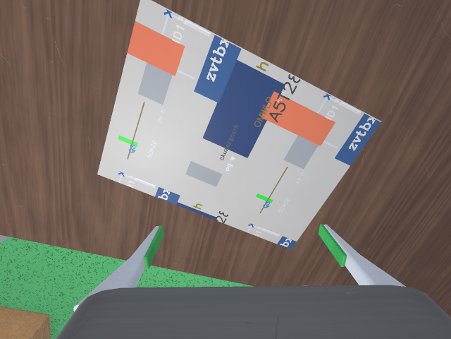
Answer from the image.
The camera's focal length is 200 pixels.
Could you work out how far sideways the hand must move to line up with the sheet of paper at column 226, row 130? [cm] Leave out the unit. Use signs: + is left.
0.8
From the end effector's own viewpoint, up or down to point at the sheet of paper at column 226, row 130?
up
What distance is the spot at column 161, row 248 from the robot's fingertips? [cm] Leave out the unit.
22.4
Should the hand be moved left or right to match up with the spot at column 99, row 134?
left
